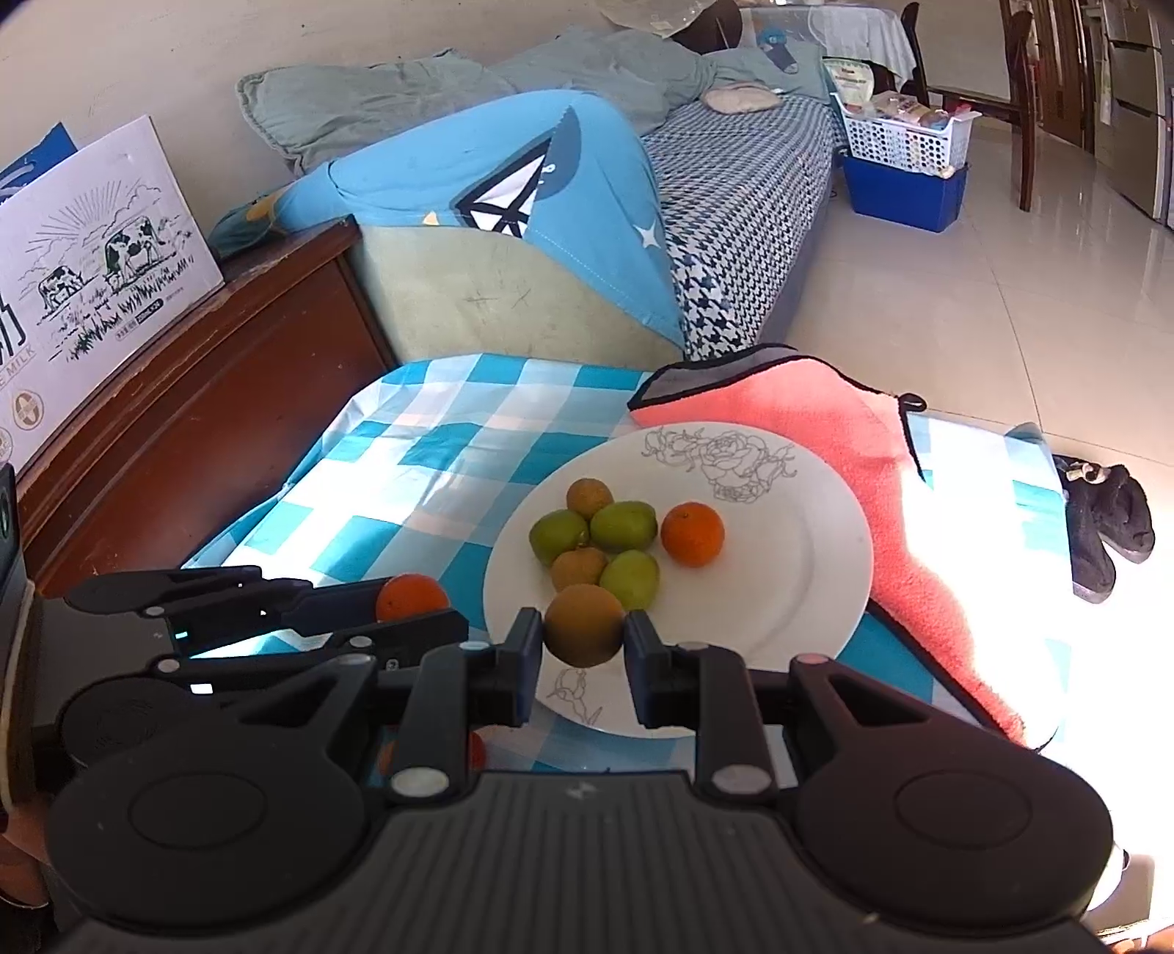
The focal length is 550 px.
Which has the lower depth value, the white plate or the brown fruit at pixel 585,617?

the brown fruit

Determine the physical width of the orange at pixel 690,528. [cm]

3.3 centimetres

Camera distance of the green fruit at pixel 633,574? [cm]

25.9 centimetres

